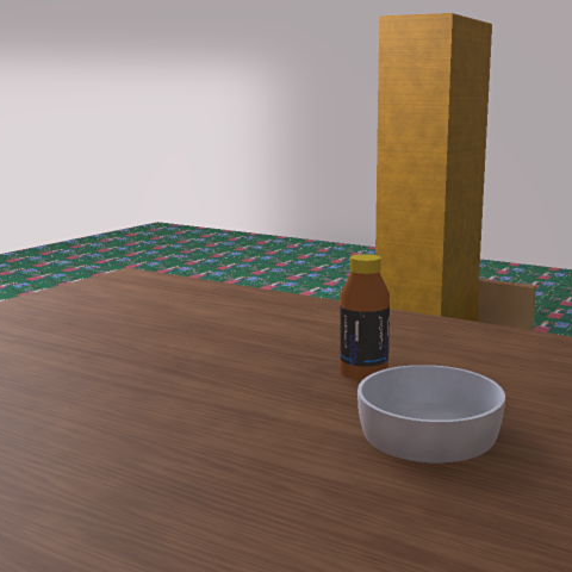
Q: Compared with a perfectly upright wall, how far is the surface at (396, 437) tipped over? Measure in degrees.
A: around 8 degrees
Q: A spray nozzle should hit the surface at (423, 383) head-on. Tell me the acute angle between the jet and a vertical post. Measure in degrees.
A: around 84 degrees
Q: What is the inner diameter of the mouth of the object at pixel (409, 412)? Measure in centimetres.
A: around 11.5cm
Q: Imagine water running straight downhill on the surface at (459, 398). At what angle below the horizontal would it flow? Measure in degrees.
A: around 78 degrees
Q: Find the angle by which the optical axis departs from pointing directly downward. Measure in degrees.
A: around 76 degrees
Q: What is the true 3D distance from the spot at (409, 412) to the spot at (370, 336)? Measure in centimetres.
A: around 10.0cm
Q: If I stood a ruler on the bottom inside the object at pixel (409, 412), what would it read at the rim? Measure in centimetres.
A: around 3.4cm
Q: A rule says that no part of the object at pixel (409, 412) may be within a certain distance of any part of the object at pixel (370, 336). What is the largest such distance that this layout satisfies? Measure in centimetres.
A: around 6.2cm
